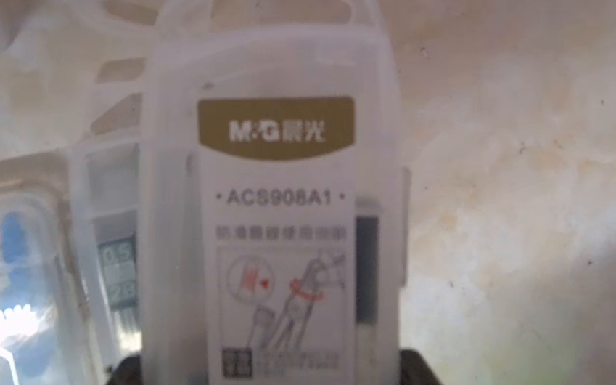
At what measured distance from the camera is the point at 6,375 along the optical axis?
133 mm

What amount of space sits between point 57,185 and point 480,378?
0.520 feet

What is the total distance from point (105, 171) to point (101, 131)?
1.1 cm

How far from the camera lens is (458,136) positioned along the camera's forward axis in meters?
0.17

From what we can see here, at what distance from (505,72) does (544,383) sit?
4.55 inches

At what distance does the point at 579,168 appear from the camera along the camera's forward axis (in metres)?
0.19

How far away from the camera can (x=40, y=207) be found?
0.13 meters

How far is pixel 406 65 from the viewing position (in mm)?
158

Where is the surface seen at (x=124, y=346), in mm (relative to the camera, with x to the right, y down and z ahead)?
(-53, 40, 142)

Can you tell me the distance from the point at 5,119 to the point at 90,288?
49 mm

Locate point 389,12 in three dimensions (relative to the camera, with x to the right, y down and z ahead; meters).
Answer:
(0.025, -0.054, 0.152)

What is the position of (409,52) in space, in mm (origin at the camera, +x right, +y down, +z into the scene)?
(32, -43, 158)

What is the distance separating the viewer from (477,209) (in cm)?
17.8

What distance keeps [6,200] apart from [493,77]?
6.15 inches

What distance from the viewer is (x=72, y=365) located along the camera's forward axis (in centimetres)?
13.9

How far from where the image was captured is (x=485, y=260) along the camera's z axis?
0.602 feet

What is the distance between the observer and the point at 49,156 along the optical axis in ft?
0.42

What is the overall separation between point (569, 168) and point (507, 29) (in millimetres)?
55
